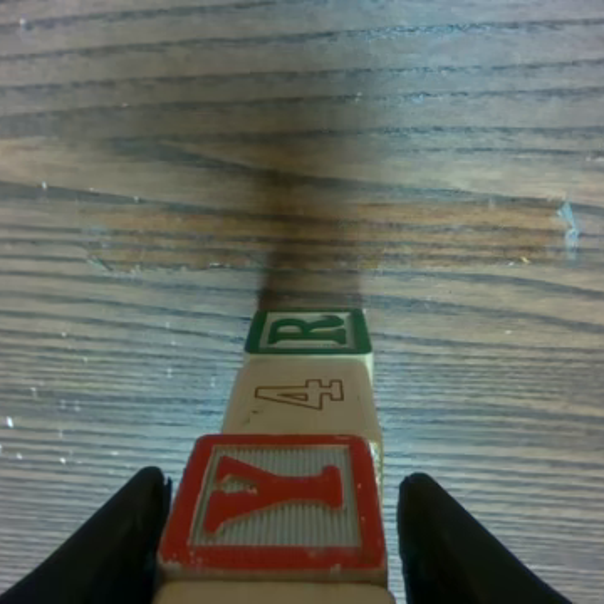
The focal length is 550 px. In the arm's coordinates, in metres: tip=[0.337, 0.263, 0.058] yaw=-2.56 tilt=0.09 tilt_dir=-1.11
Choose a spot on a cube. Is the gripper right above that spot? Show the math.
Cube: pixel (275, 517)
Where the gripper would land: (297, 346)
Offset right in the picture ~ -0.002 m
Offset up in the picture ~ 0.011 m, after correcting for the viewing angle (in raw pixels, the point is below the landing spot)
Picture right, in the arm's axes = (cos(yaw), sin(yaw)) = (cos(-2.56), sin(-2.56)) = (-0.836, -0.549)
Picture up, in the arm's axes = (-sin(yaw), cos(yaw)) = (0.549, -0.836)
Move = offset right * picture right + offset up * picture up = -0.002 * (-0.836, -0.549) + 0.011 * (0.549, -0.836) = (0.008, -0.008) m
Goal = tip + move = (0.337, 0.263) + (0.008, -0.008) = (0.345, 0.255) m
Distance to move = sqrt(0.008**2 + (-0.008)**2) = 0.011 m
Lined up (within 0.02 m)? 0.011 < 0.02, so yes
